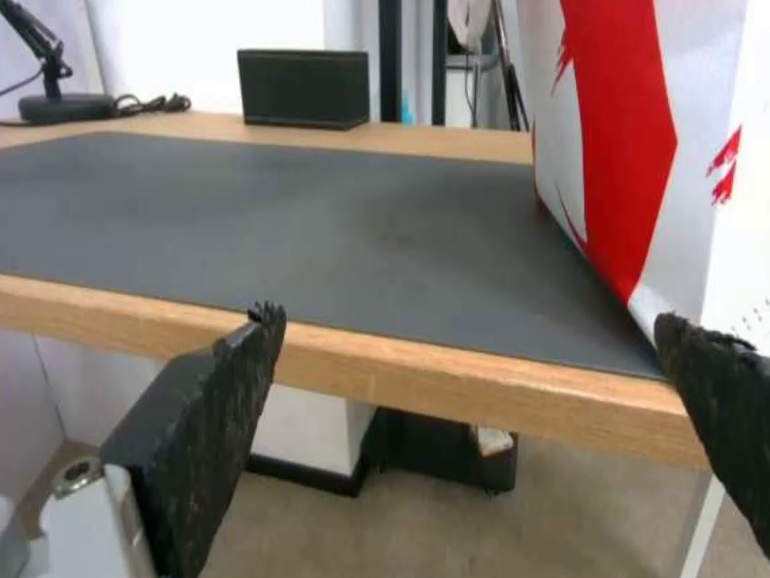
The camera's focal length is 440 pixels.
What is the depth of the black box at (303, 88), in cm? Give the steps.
Physical size ≈ 22.3 cm
Edges: (241, 88), (368, 90)
Size in pixels = √((368 - 241)² + (90 - 88)²) = 127 px
Depth = focal length · physical size / size in pixels = 440 · 22.3 / 127 = 77.3 cm
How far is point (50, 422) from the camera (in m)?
1.416
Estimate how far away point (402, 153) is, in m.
0.619
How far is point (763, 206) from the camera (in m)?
0.174
